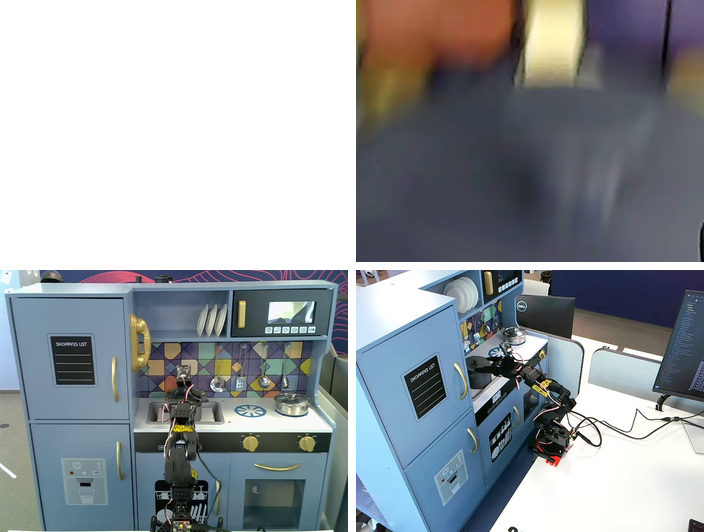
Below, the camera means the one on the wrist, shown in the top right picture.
Q1. Nearer to camera: point column 641, row 3, or point column 538, row 8?
a) point column 538, row 8
b) point column 641, row 3
A1. a) point column 538, row 8

Q2. Camera distance of point column 395, row 85?
a) 748 millimeters
b) 481 millimeters
c) 309 millimeters
A2. c) 309 millimeters

Q3. In three-dimensional space, how far apart are point column 641, row 3 and point column 397, row 97?
a) 141 millimeters
b) 93 millimeters
A3. b) 93 millimeters

